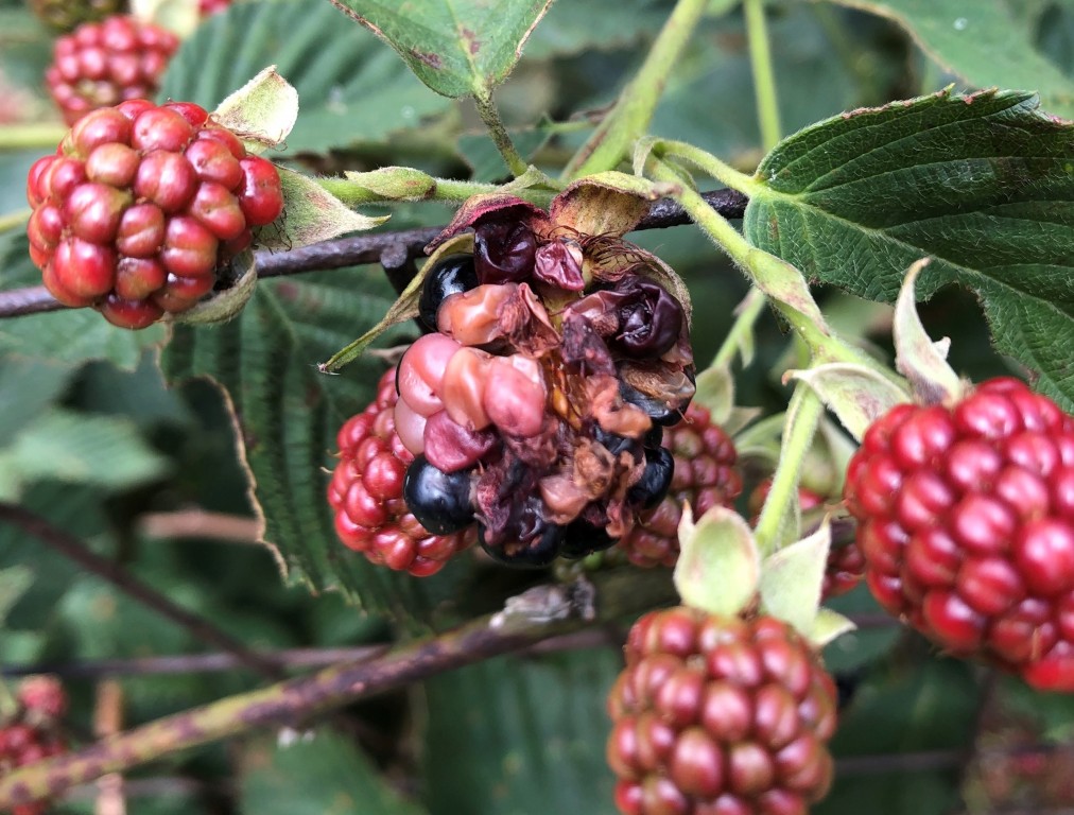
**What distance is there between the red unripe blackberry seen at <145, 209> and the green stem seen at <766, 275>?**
4.0 cm

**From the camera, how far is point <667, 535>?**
10.6 cm

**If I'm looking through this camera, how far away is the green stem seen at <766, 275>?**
9.3 cm

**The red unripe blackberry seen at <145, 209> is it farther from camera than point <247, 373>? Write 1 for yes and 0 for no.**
0

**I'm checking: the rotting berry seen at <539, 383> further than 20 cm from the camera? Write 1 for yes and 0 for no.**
0

